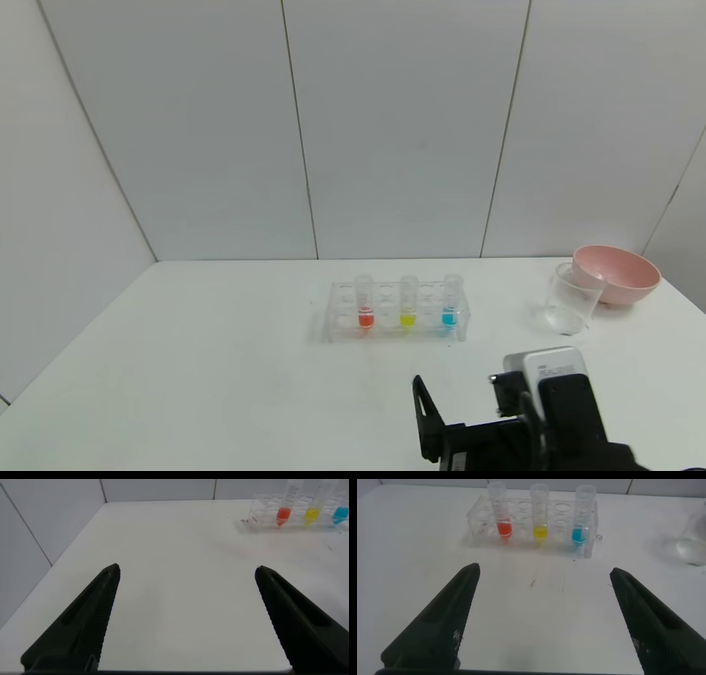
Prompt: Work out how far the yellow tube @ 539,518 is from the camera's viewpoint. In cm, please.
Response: 31.9

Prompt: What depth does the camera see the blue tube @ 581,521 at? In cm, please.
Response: 30.0

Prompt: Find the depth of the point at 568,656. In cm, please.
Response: 23.8

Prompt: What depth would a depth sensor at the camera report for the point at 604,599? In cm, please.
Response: 28.8

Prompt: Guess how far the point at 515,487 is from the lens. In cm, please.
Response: 52.6

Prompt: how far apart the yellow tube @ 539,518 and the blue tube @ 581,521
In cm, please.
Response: 7.3

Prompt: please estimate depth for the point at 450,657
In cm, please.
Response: 7.9

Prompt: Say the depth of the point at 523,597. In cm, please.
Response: 30.2

